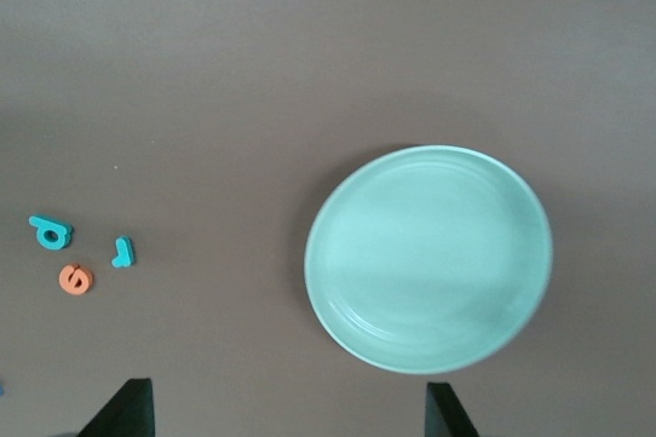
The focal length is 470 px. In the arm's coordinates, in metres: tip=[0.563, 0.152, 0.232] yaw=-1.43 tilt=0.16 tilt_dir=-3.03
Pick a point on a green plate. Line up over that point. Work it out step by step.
Green plate: at (427, 249)
Where the gripper would land: (310, 216)
Offset right in the image: about 0.099 m
Offset up in the image: about -0.029 m
Image right, in the arm's axes = (cos(yaw), sin(yaw)) = (cos(-1.43), sin(-1.43)) = (0.140, -0.990)
Image up, in the arm's axes = (-sin(yaw), cos(yaw)) = (0.990, 0.140)
Move = offset right * image right + offset up * image up = 0.099 * (0.140, -0.990) + (-0.029) * (0.990, 0.140) = (-0.015, -0.102) m
Target = tip + move = (0.563, 0.152) + (-0.015, -0.102) = (0.548, 0.050) m
Length of the move = sqrt((-0.015)^2 + (-0.102)^2) = 0.103 m
Already lined up (within 0.02 m)? 0.103 >= 0.02, so no
